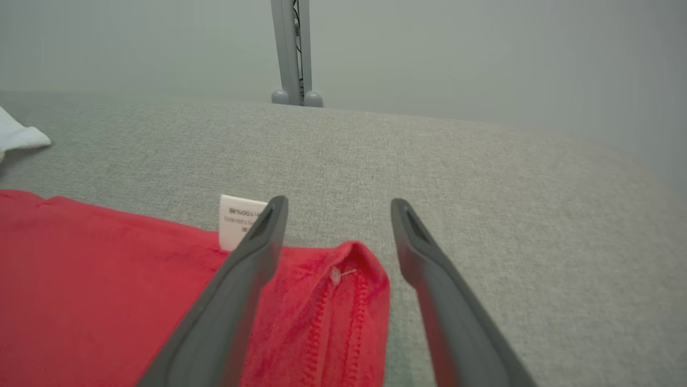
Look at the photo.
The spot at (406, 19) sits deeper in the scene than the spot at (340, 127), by 0.189 meters.
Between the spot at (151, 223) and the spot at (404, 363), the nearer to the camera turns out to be the spot at (404, 363).
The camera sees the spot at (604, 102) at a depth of 0.475 meters.
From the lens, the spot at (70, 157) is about 0.188 meters away.
